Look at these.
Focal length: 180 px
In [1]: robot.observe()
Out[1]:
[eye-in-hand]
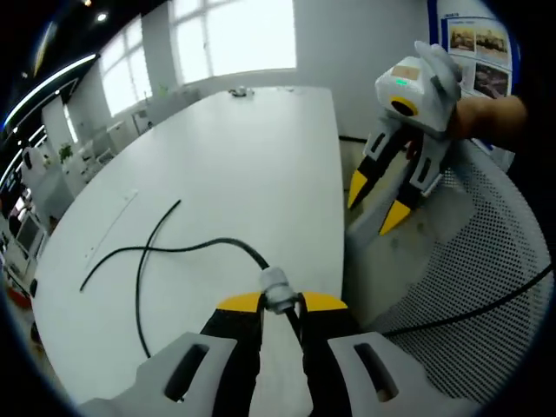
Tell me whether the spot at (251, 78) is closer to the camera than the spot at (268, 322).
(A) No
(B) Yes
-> (A) No
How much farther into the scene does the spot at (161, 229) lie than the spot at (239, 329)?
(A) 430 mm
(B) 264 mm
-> (B) 264 mm
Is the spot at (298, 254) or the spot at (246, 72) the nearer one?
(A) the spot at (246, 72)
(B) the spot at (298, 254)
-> (B) the spot at (298, 254)
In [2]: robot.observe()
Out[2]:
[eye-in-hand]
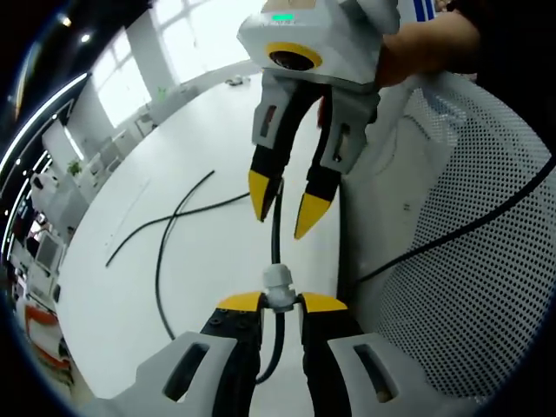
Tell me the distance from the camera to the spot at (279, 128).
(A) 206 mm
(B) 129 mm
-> (B) 129 mm
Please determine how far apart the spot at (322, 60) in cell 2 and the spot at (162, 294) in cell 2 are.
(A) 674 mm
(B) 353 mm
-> (B) 353 mm
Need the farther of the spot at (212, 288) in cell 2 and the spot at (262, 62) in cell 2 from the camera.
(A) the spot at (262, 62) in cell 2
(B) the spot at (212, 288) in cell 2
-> (B) the spot at (212, 288) in cell 2
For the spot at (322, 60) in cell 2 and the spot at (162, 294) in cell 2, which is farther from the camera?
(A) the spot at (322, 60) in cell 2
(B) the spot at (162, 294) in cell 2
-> (B) the spot at (162, 294) in cell 2
